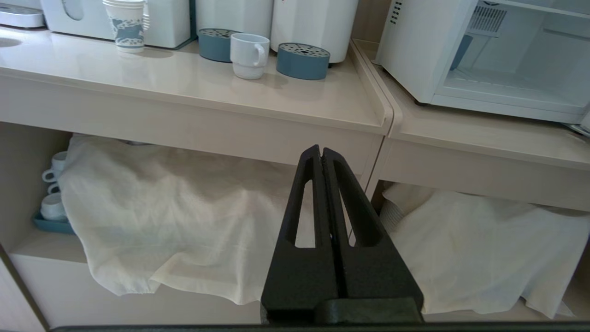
> What distance separates the surface at (258, 72) from the camera (centimeters)? Round it. Answer in JSON.
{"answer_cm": 60}
> Could you estimate how far the surface at (455, 36) is from the camera (centimeters)? Round it. Answer in JSON.
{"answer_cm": 54}
> Tell me if the surface at (321, 108) is nearer to the camera than 100 cm. Answer in JSON.
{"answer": true}
